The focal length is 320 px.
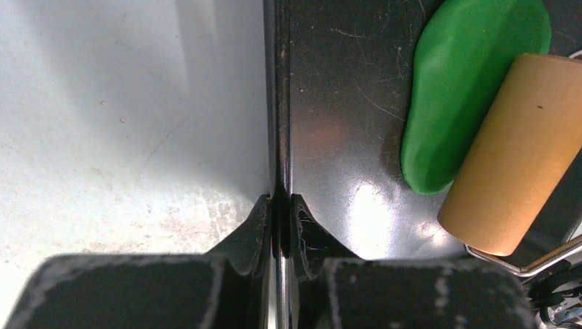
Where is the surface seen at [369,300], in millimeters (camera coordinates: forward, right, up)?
(32, 8, -14)

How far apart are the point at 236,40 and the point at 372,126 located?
76mm

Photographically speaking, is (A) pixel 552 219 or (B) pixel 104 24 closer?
(B) pixel 104 24

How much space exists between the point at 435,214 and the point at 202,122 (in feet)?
0.536

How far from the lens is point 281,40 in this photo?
11.6 centimetres

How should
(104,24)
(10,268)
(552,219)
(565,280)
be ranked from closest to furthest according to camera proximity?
1. (104,24)
2. (10,268)
3. (552,219)
4. (565,280)

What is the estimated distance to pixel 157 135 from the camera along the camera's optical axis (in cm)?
11.8

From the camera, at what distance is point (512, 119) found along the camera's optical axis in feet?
0.475

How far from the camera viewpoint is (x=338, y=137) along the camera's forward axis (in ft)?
0.484

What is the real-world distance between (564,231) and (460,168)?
15.3cm

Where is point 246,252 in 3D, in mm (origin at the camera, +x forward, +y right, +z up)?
(80, -11, -22)

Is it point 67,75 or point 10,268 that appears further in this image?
point 10,268

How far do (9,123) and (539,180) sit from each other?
21.2cm

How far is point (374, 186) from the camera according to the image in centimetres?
17.3

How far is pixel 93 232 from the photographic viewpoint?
128 mm

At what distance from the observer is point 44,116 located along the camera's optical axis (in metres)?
0.101

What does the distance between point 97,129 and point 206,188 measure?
1.90 inches

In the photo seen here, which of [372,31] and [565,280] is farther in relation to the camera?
[565,280]

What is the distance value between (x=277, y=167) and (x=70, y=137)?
7.8 cm

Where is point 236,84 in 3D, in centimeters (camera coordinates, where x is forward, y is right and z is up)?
(11.9, -2.1, 3.0)

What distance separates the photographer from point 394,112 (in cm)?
15.3

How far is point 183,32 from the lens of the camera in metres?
0.104

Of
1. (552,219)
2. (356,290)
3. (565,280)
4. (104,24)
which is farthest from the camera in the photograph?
(565,280)
